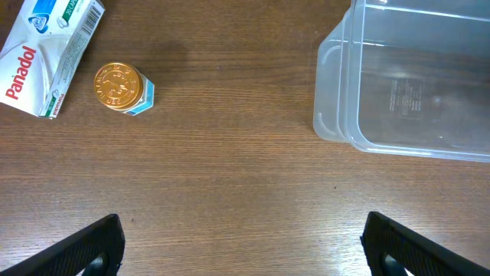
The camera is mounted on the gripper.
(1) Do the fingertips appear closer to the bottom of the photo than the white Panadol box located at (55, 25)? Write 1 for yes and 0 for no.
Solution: 1
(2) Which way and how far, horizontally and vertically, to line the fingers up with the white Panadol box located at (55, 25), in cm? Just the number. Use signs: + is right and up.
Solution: (-17.1, +6.6)
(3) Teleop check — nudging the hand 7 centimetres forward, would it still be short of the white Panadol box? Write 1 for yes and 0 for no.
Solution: 1
